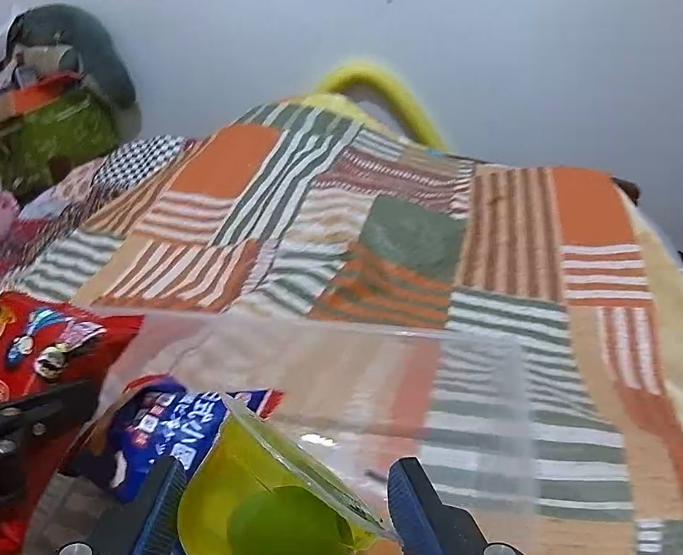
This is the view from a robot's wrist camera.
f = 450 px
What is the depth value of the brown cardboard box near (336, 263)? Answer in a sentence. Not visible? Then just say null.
null
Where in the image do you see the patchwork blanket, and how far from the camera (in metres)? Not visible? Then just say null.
(369, 239), 0.475 m
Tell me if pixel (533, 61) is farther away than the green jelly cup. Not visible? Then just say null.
yes
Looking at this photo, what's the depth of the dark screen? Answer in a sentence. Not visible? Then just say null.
null
